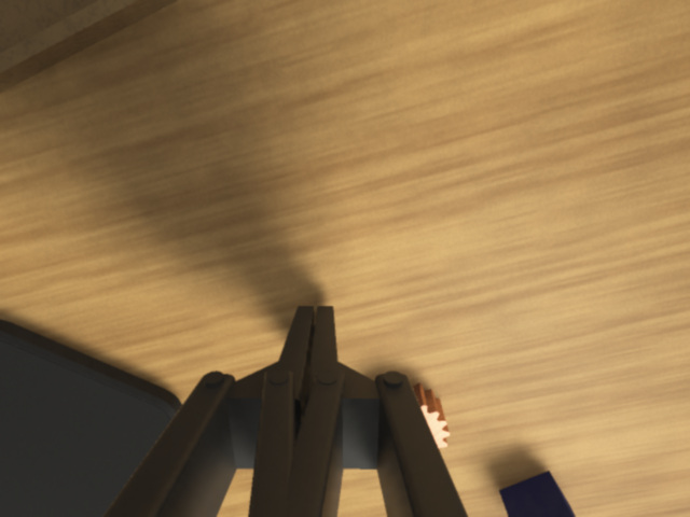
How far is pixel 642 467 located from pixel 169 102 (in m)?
0.209

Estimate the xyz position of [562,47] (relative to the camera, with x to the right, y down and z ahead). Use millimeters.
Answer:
(56, -54, 110)

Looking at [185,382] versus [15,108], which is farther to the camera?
[185,382]

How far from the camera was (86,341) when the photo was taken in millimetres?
147

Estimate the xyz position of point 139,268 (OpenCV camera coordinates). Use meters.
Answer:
(-0.065, 0.003, 0.136)

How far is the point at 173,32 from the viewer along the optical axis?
11.0 cm

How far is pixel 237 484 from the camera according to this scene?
171 millimetres

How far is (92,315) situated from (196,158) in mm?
67

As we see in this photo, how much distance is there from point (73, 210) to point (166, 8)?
0.065 meters

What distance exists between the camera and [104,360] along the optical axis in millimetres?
150

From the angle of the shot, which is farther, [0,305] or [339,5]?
[0,305]

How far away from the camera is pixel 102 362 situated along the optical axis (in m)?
0.148

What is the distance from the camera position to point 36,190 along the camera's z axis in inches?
4.99

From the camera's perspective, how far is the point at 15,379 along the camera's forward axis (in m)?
0.143

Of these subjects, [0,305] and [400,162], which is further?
[0,305]

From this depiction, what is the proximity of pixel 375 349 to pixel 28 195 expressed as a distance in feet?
0.387

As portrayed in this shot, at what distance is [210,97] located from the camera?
11.6cm

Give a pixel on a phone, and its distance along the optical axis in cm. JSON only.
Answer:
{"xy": [70, 427], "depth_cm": 15.1}
